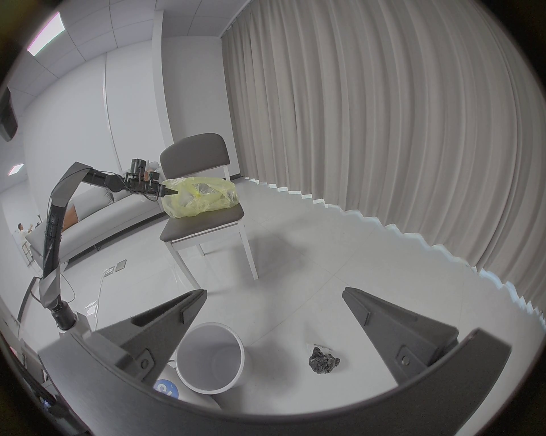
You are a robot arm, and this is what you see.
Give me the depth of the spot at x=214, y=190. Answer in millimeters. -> 603
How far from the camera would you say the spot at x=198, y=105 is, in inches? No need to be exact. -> 77
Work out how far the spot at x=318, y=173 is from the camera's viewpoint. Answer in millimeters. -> 1438
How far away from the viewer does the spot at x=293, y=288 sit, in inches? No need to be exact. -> 29
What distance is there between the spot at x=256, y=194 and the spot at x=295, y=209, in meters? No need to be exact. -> 0.75
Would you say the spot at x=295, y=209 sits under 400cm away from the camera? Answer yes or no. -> Yes
